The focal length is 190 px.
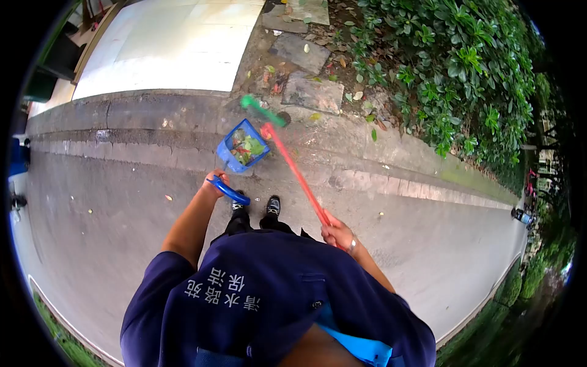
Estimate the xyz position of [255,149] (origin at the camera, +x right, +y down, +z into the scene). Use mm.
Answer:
(-249, -207, 1109)

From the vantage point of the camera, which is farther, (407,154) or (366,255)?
(407,154)

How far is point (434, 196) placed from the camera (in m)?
1.595

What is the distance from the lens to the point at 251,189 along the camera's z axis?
3.793 feet

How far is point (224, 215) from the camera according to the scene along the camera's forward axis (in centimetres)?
112.6

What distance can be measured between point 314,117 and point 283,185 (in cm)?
47.9

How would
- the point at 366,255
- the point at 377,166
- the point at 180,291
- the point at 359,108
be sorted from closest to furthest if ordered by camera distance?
the point at 180,291 < the point at 366,255 < the point at 359,108 < the point at 377,166

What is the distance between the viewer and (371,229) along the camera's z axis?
4.644 ft

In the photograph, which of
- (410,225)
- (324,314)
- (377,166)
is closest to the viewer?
(324,314)

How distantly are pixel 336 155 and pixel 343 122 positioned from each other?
0.232 metres

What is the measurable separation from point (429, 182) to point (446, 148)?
3.108 ft

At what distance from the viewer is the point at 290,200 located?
122.6cm

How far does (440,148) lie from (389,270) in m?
1.410

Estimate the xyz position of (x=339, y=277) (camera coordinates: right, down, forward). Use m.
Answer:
(0.056, 0.120, 0.218)

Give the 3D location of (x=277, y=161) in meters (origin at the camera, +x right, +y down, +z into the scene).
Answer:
(-0.123, -0.148, 1.195)

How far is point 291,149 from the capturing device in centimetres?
118.4

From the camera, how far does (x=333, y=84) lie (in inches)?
45.08

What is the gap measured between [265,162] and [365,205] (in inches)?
31.68

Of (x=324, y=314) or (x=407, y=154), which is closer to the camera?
(x=324, y=314)

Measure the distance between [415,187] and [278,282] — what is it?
5.569 ft

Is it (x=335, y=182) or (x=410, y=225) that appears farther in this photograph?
(x=410, y=225)

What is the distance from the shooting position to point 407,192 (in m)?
1.446

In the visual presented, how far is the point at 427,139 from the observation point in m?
0.862
